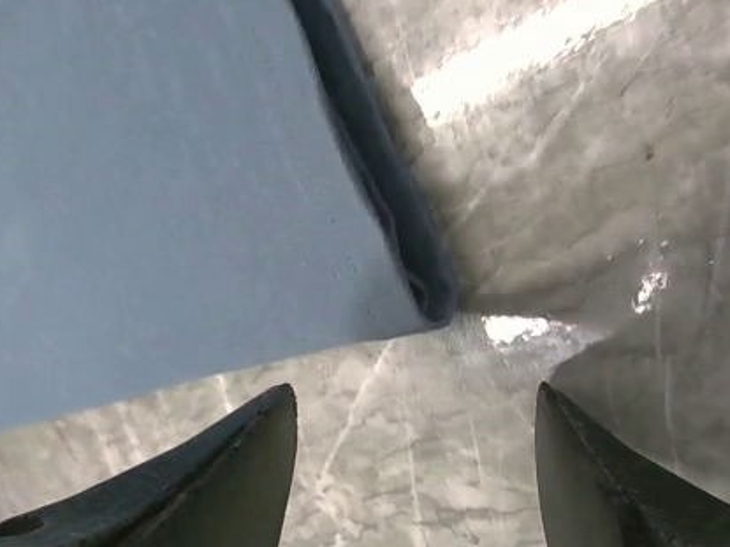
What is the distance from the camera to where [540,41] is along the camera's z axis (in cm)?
11.6

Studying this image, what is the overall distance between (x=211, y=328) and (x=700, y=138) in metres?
0.151

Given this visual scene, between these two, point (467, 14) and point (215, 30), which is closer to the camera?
point (467, 14)

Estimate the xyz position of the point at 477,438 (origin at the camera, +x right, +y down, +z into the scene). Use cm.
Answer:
(2.7, 4.0, 16.3)

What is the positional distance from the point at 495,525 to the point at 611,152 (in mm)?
102

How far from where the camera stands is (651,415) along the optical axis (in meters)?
0.129

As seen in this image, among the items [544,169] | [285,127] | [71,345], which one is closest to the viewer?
[544,169]

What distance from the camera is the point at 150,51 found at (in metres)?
0.179

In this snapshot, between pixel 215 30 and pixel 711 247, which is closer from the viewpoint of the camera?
pixel 711 247

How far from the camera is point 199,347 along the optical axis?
223 mm

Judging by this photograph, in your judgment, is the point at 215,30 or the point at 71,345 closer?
the point at 215,30

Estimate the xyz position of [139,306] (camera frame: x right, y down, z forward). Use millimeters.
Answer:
(-74, 12, 238)

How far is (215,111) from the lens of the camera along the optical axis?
170 millimetres

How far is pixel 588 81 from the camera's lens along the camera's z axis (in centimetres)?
11.4

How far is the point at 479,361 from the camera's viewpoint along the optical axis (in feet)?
0.502

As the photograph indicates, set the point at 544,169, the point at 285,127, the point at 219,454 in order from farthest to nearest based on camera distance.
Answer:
1. the point at 285,127
2. the point at 544,169
3. the point at 219,454

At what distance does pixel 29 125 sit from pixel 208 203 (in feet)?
0.280

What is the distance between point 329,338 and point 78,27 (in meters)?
0.107

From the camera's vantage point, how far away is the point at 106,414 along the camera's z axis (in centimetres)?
29.6

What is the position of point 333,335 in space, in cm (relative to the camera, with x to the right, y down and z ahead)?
(-0.8, 1.6, 17.6)

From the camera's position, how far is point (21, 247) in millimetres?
275

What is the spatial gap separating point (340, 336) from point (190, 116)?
6.6 centimetres
